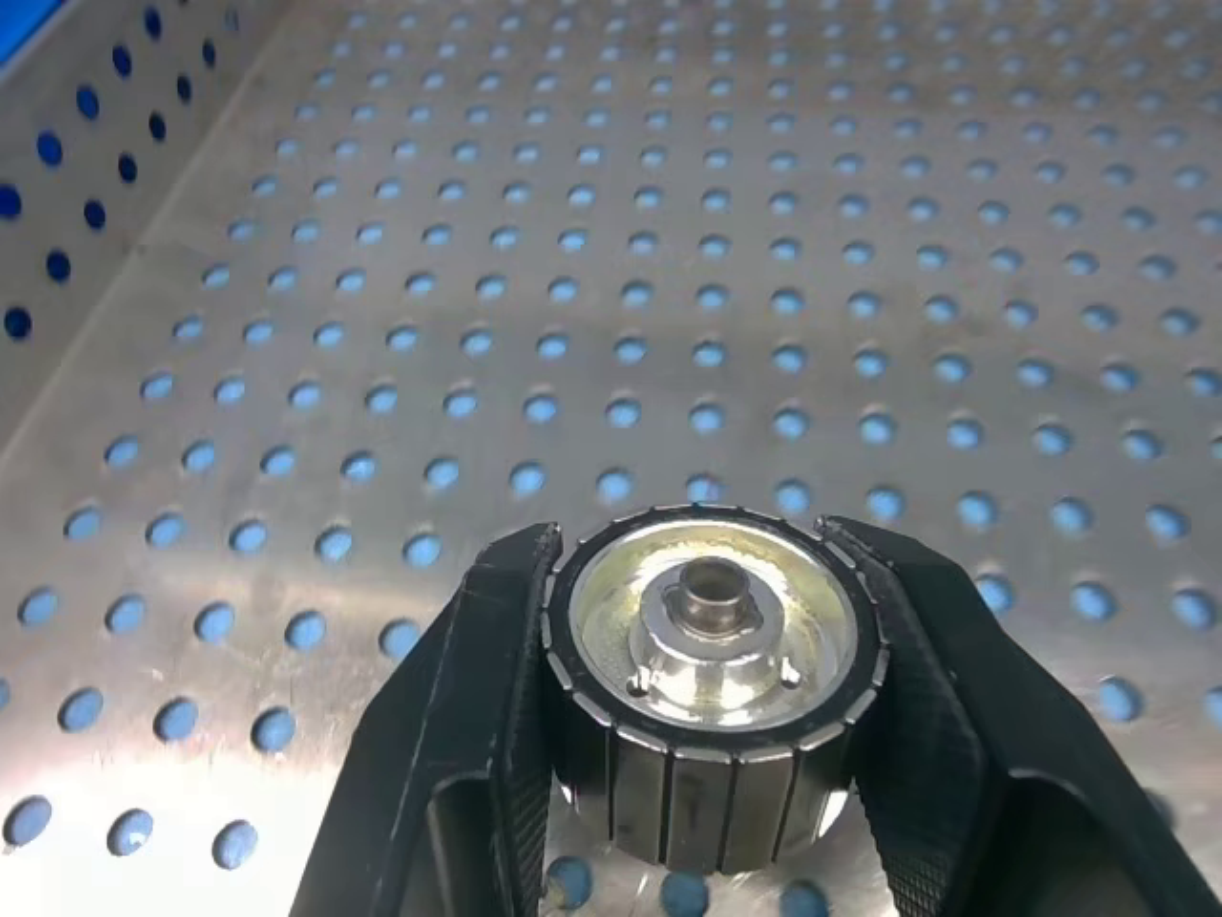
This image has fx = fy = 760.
* **the ribbed metal roller physical width:** 3.0 centimeters
